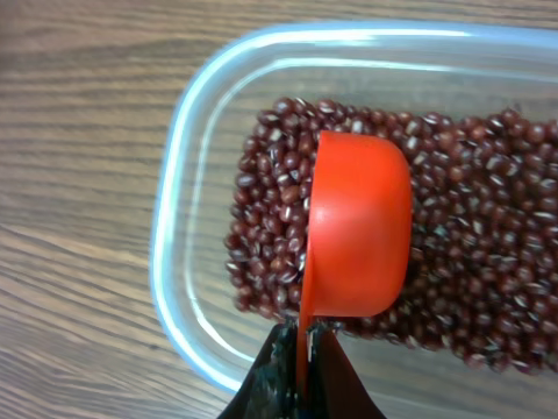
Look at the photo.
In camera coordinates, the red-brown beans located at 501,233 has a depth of 0.128 meters.
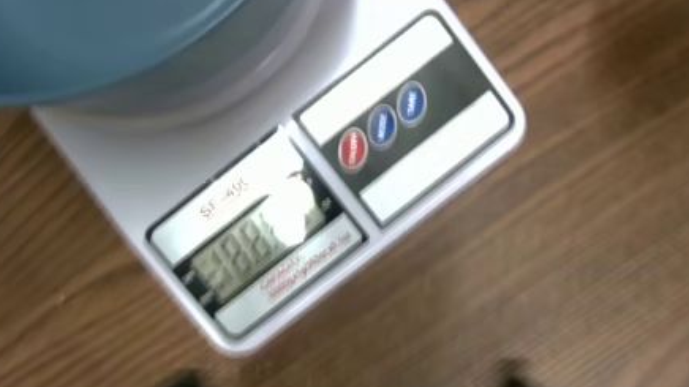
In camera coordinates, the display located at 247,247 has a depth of 0.197 meters.
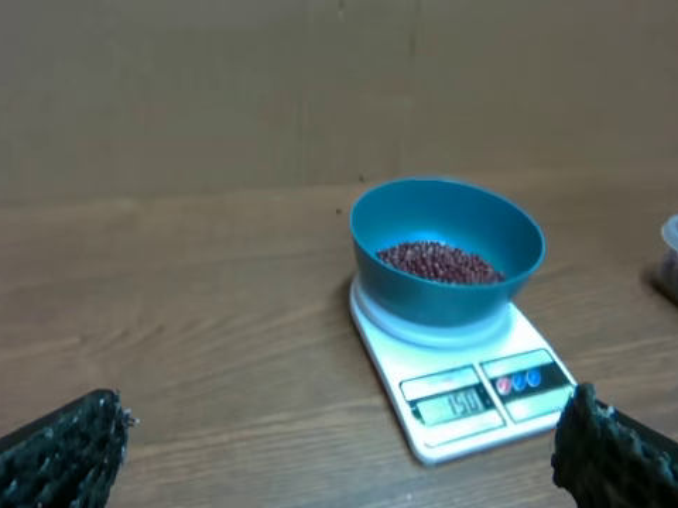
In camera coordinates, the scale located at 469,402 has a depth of 0.352 meters.
